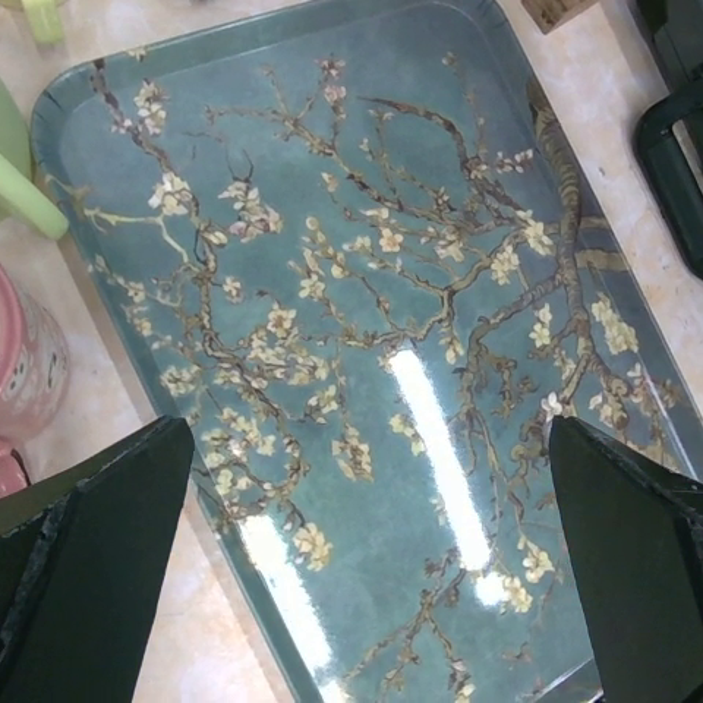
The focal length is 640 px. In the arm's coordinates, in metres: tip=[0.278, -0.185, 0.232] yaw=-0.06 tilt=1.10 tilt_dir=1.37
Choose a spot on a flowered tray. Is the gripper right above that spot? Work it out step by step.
Flowered tray: at (346, 242)
Spot straight below the gripper: (263, 462)
Error right in the image ≈ 0.043 m
Error up in the image ≈ 0.130 m
Image right, in the arm's axes = (cos(yaw), sin(yaw)) = (cos(-0.06), sin(-0.06)) = (0.998, -0.060)
Image up, in the arm's axes = (-sin(yaw), cos(yaw)) = (0.060, 0.998)
Move = error right × image right + error up × image up = 0.043 × (0.998, -0.060) + 0.130 × (0.060, 0.998) = (0.051, 0.127) m
Target = tip + move = (0.278, -0.185) + (0.051, 0.127) = (0.329, -0.058) m
Length of the move = √(0.051² + 0.127²) = 0.137 m
Lined up (within 0.02 m)? 0.137 ≥ 0.02, so no
